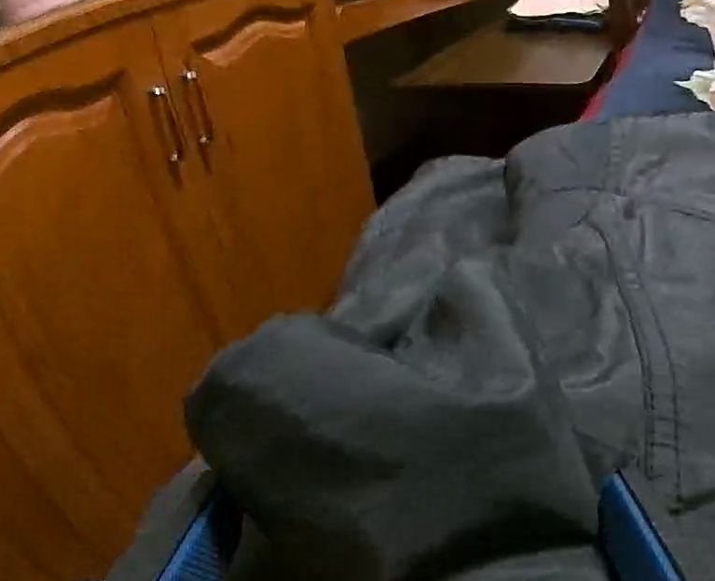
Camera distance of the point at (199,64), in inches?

25.9 inches

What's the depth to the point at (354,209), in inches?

39.1 inches

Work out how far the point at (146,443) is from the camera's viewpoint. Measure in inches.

27.1 inches

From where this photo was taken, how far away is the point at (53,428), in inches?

22.6 inches

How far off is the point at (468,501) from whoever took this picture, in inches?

3.5 inches

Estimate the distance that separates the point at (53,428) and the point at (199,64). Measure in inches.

18.0 inches

